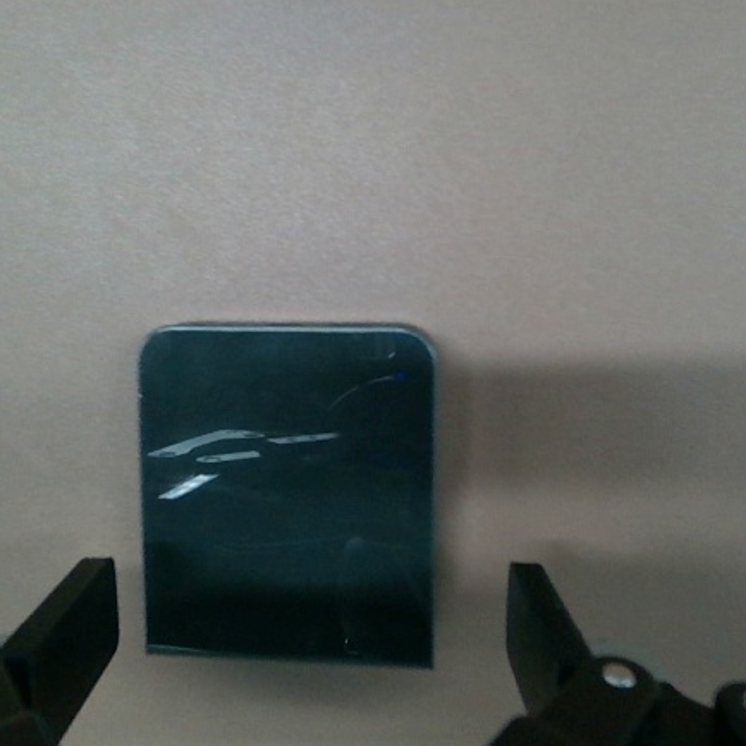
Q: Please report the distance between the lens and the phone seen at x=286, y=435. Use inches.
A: roughly 6.3 in
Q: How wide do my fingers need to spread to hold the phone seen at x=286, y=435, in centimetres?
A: roughly 7.1 cm
